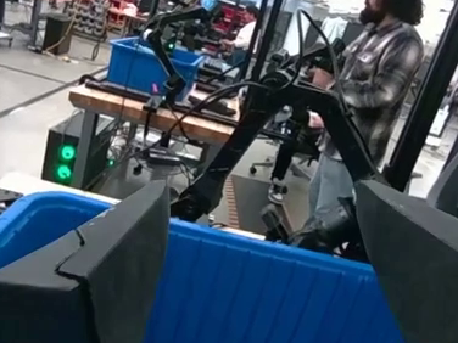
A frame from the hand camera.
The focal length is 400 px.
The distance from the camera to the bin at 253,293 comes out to twenty inches.
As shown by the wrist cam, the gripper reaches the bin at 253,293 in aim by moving down.
